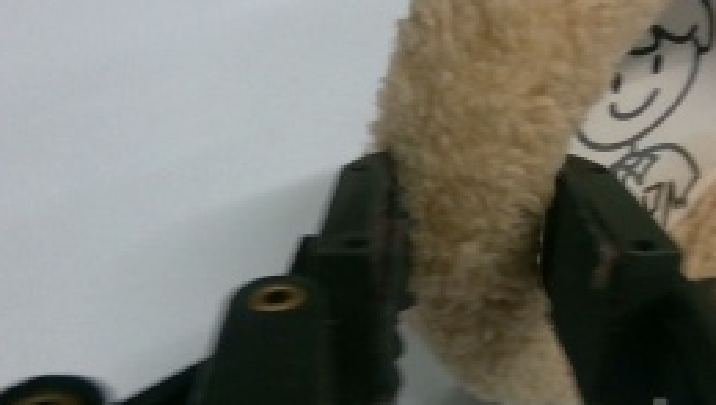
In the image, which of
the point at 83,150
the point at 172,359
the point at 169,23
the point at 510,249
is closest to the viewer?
the point at 510,249

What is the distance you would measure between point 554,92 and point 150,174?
0.153 metres

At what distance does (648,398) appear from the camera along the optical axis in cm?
7.7

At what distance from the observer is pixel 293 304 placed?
2.85 inches

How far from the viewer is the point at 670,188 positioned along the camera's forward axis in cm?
14.7

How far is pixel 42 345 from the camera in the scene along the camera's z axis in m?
0.165

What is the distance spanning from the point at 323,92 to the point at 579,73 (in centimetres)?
15.6

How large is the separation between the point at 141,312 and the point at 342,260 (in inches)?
4.45

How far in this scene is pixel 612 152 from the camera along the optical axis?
13.0 centimetres

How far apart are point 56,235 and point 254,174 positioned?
0.061m

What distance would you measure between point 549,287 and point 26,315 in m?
0.144

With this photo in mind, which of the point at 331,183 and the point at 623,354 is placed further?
the point at 331,183

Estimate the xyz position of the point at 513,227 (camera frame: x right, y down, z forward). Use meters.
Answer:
(0.025, 0.004, 0.095)

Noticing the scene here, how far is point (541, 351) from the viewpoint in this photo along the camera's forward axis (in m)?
0.113

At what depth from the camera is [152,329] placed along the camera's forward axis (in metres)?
0.168

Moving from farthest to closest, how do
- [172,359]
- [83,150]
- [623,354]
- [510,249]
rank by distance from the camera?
[83,150]
[172,359]
[510,249]
[623,354]

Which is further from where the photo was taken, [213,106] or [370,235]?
[213,106]

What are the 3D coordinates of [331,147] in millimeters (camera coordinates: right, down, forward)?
(-9, -20, 213)

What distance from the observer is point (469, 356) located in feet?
0.363

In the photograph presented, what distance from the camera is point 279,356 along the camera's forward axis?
64 mm

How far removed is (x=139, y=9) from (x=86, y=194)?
11.0cm

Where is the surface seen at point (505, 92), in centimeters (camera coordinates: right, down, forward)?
(2.2, -1.7, 8.8)

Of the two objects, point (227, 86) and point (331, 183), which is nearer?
point (331, 183)
